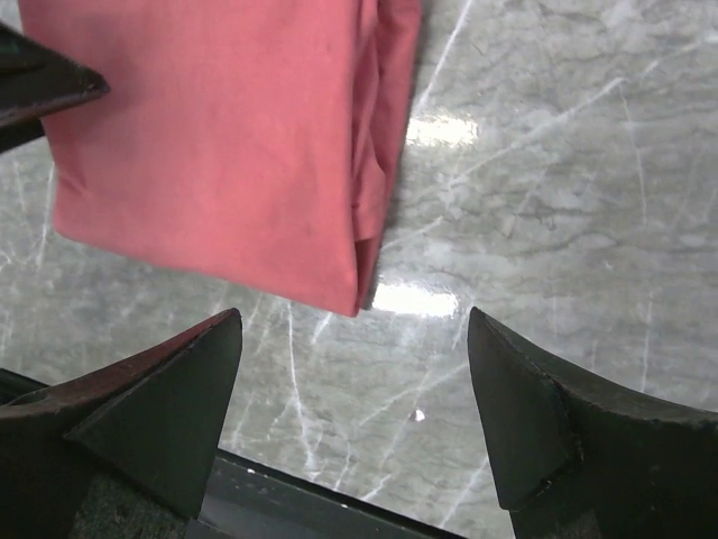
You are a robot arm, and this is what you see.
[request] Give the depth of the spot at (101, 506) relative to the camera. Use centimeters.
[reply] 7.4 cm.
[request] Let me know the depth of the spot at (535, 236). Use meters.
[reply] 0.228 m.
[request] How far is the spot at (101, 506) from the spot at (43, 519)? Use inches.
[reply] 0.4 in.
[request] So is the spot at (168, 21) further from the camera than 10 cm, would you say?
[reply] Yep.
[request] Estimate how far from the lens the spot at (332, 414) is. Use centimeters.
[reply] 29.5 cm.
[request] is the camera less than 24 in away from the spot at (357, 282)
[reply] Yep.
